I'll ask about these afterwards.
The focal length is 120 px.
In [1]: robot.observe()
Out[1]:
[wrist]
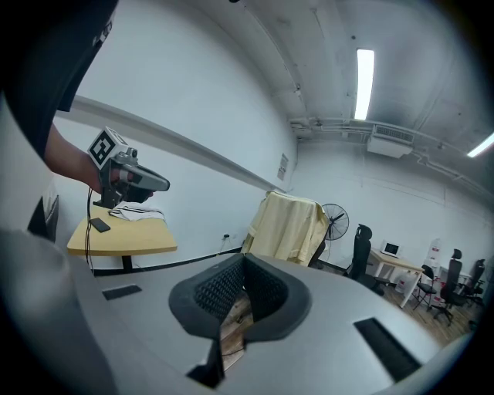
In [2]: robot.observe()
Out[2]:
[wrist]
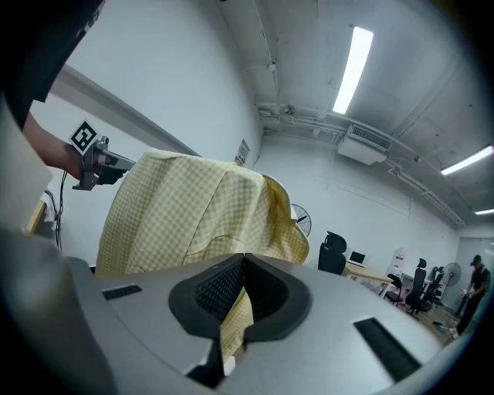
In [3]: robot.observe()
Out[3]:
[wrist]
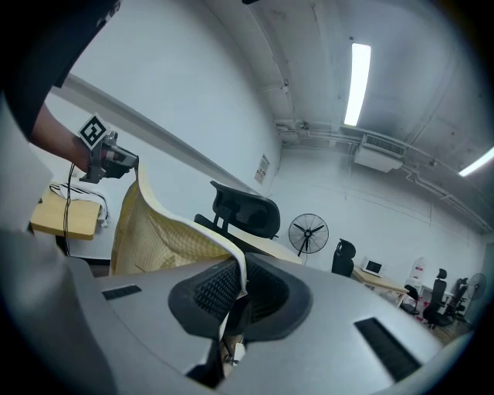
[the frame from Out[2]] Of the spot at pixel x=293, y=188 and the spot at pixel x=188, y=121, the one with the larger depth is the spot at pixel x=293, y=188.
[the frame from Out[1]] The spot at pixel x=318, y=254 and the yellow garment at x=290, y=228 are 0.29 m apart.
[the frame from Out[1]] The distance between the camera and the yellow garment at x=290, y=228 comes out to 0.57 m.
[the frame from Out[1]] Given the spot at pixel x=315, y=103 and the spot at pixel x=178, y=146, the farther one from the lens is the spot at pixel x=315, y=103.
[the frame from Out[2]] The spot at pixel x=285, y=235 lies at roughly 0.19 m from the camera.
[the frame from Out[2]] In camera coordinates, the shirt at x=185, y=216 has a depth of 0.11 m.
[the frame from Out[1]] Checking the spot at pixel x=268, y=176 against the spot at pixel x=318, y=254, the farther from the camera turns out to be the spot at pixel x=268, y=176.
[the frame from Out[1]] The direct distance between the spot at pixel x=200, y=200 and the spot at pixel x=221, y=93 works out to 1.31 m.
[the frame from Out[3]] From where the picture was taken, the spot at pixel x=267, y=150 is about 2.43 m away.
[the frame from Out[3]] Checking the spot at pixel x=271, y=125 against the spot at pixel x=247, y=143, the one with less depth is the spot at pixel x=247, y=143.
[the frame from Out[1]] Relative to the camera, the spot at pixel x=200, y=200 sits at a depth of 1.39 m.
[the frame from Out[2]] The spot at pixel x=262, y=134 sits 2.76 m from the camera.
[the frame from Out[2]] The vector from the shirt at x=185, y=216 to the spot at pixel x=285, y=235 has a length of 0.16 m.
